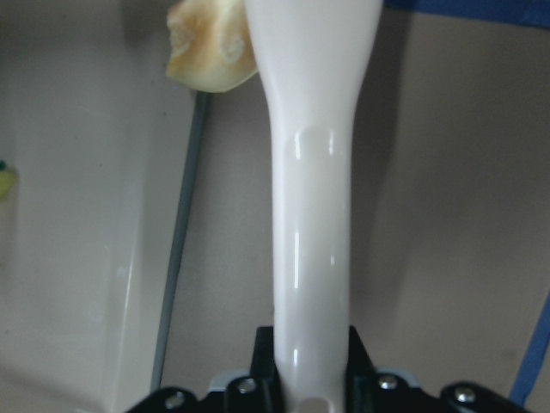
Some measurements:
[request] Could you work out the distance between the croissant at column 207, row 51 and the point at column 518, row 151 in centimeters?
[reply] I get 13.1 cm.
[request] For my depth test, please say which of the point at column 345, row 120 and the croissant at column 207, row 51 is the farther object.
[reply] The croissant at column 207, row 51, by depth.
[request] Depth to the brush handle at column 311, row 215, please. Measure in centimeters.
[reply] Looks like 11.1 cm.
